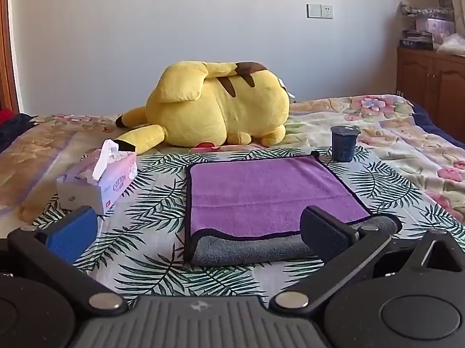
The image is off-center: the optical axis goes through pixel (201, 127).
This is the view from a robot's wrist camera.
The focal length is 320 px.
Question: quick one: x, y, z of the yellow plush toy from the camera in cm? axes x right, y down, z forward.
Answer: (4.7, -6.6, 78.9)

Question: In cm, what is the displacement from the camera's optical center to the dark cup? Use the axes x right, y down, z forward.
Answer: (29.9, 1.7, 60.9)

